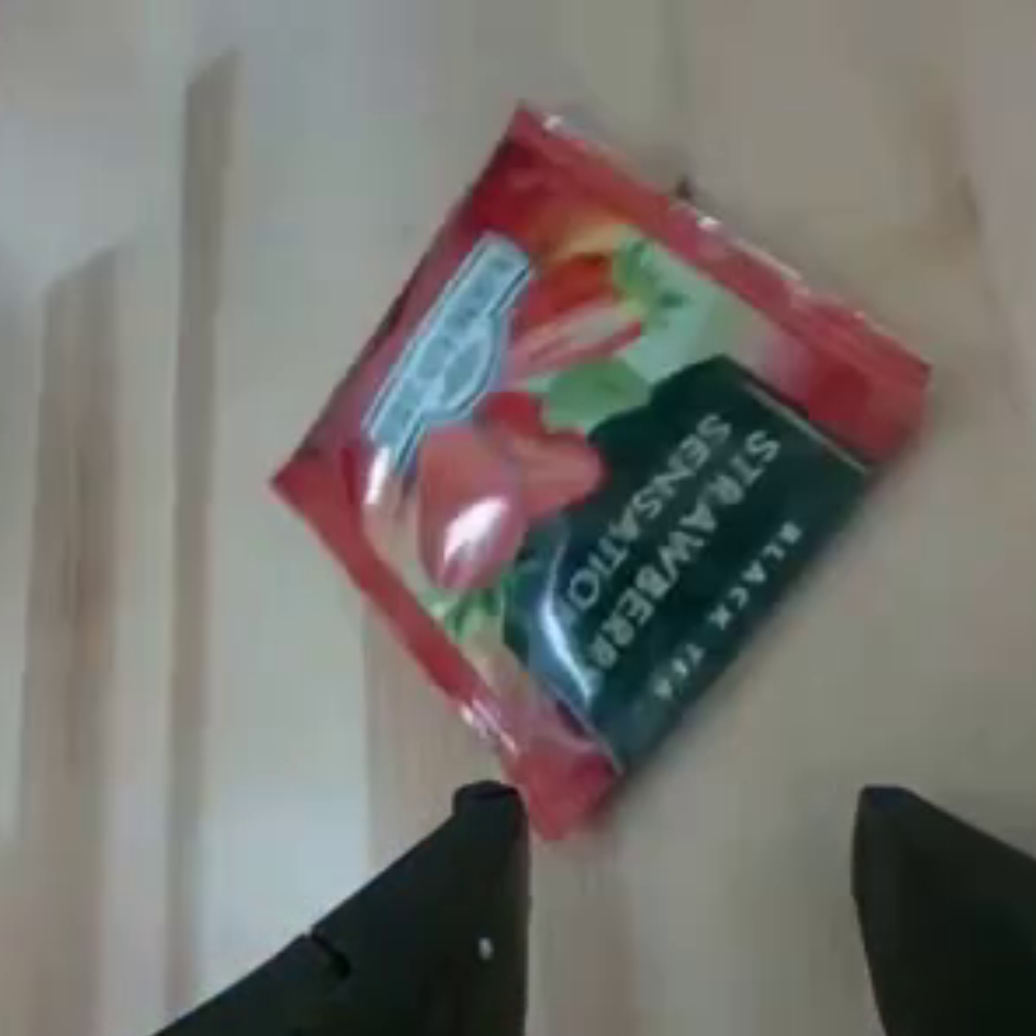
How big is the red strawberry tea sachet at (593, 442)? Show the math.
Actual size: about 6.3 cm
Opposite edges: (427, 671), (737, 244)
Size in pixels = sqrt((737 - 427)^2 + (671 - 244)^2) = 528 px
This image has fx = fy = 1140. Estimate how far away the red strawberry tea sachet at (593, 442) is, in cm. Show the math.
Distance from the camera = focal length * actual size / size in pixels = 1140 * 6.3 / 528 = 13.6 cm
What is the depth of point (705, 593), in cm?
12.2
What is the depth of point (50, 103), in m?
0.242
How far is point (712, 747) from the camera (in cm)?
12.3
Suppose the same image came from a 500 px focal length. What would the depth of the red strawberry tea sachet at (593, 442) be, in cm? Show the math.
Distance from the camera = focal length * actual size / size in pixels = 500 * 6.3 / 528 = 6.0 cm
